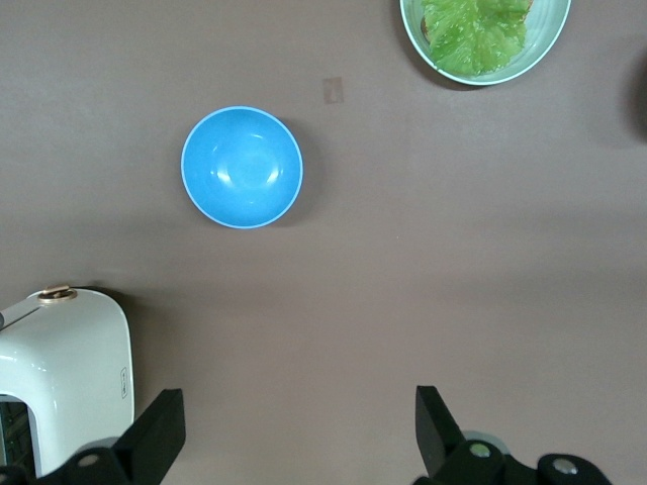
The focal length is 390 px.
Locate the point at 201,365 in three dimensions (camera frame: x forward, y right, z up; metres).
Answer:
(0.543, -0.174, -0.165)

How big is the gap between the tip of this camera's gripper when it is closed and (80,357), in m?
0.344

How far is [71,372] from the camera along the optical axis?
385 millimetres

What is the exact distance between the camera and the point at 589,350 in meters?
0.568

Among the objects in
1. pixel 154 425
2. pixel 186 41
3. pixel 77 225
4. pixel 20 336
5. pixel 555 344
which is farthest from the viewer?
pixel 555 344

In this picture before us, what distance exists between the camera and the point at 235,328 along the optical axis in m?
0.533

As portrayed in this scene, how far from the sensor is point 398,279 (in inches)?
20.84

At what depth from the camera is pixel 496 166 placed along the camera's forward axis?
50.3cm

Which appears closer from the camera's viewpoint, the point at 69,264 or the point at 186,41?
the point at 186,41

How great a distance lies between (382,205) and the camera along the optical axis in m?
0.506

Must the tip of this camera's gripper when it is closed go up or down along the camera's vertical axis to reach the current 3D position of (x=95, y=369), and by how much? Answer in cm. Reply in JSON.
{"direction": "down", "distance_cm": 7.1}

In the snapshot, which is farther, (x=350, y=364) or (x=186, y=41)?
(x=350, y=364)

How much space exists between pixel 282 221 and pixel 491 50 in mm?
316

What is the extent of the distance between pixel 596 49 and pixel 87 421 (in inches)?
28.72

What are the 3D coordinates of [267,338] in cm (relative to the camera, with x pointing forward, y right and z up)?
(53.9, -8.1, -12.7)

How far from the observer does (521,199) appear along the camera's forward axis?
1.687 feet

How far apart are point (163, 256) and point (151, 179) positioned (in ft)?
0.323

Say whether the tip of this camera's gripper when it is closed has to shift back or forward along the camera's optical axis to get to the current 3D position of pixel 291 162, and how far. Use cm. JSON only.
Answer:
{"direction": "forward", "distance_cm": 29.0}

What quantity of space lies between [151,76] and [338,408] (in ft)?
1.652

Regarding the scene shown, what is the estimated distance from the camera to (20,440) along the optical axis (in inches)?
15.53

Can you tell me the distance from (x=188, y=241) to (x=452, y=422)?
0.445m

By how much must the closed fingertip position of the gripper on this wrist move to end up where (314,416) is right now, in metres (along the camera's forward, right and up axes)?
(0.406, -0.007, -0.186)

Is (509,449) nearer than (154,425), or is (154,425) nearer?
(154,425)

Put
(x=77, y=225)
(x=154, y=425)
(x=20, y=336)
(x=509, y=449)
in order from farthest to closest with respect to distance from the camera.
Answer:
1. (x=509, y=449)
2. (x=77, y=225)
3. (x=20, y=336)
4. (x=154, y=425)

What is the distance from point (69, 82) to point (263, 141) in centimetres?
23.7

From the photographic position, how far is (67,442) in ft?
1.255

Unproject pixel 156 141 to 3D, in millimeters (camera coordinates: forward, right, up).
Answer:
(475, -208, 128)
